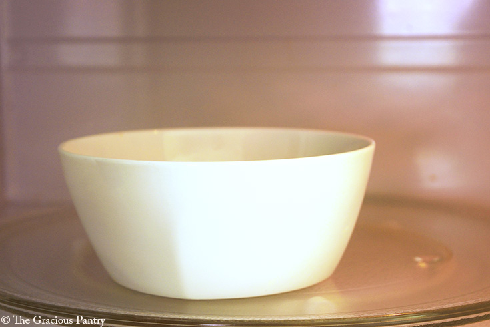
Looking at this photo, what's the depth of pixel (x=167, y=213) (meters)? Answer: 0.414 m
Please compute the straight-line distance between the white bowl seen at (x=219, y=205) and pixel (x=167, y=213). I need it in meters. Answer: 0.026 m
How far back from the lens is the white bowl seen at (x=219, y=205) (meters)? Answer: 0.411 m
